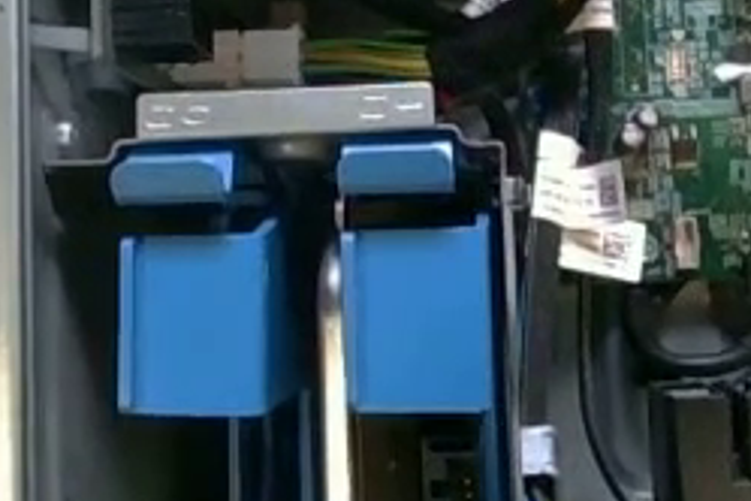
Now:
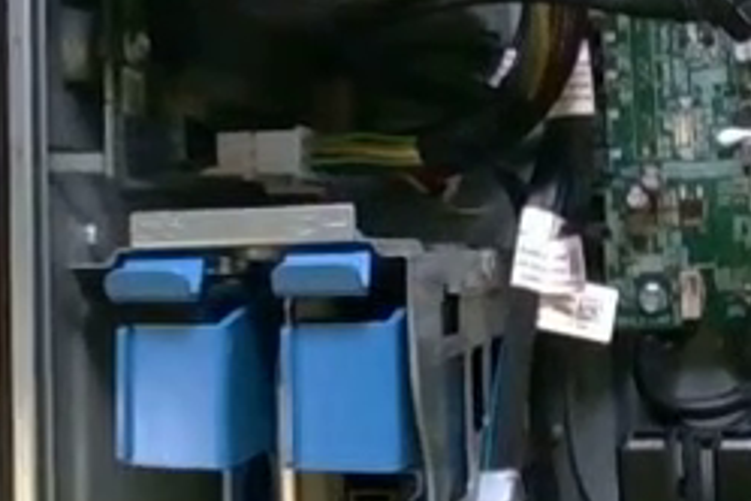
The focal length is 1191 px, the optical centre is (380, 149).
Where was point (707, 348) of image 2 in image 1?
[691, 305]
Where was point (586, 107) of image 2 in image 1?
[607, 21]
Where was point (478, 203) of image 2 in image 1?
hidden
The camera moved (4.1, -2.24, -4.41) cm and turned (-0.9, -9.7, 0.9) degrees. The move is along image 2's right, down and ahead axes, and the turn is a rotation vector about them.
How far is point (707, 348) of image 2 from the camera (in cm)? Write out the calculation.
In image 1: (691, 305)
Lens distortion: small
Without the rotation = (691, 305) rotated by (0.9, 9.7, -0.9) degrees = (920, 288)
Parallax in x = 920 - 707 = 213 px
Pixels from centre = 920 - 380 = 540 px
Depth = (focal length * move right - pixels from centre * move ahead) / parallax = (1191 * 4.1 - 540 * (-4.41)) / 213 = (4883.1 - (-2381.4)) / 213 = 7264.5 / 213 = 34.1 cm
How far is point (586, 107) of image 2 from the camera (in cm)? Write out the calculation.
In image 1: (607, 21)
Lens distortion: small
Without the rotation = (607, 21) rotated by (0.9, 9.7, -0.9) degrees = (823, -10)
Parallax in x = 823 - 586 = 237 px
Pixels from centre = 823 - 380 = 443 px
Depth = (focal length * move right - pixels from centre * move ahead) / parallax = (1191 * 4.1 - 443 * (-4.41)) / 237 = (4883.1 - (-1953.63)) / 237 = 6836.73 / 237 = 28.8 cm
